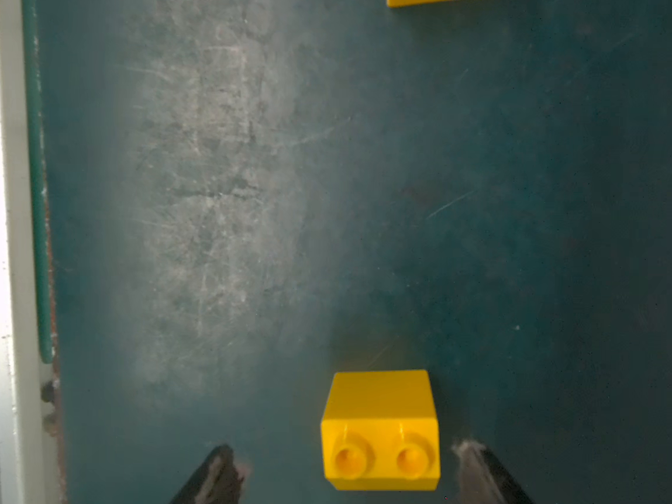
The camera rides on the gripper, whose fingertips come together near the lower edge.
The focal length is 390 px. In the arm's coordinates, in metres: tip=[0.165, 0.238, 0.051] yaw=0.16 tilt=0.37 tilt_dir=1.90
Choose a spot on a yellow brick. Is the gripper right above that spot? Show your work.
Yellow brick: at (378, 419)
Going straight down, the gripper lands at: (353, 467)
Gap right in the picture ≈ 0.006 m
Gap up in the picture ≈ 0.010 m
Picture right, in the arm's axes = (cos(yaw), sin(yaw)) = (cos(0.16), sin(0.16)) = (0.987, 0.159)
Picture up, in the arm's axes = (-sin(yaw), cos(yaw)) = (-0.159, 0.987)
Move = gap right × picture right + gap up × picture up = 0.006 × (0.987, 0.159) + 0.010 × (-0.159, 0.987) = (0.004, 0.011) m
New position = tip + move = (0.165, 0.238) + (0.004, 0.011) = (0.169, 0.249) m
Distance to move = √(0.004² + 0.011²) = 0.012 m
Lined up (within 0.02 m)? 0.012 < 0.02, so yes
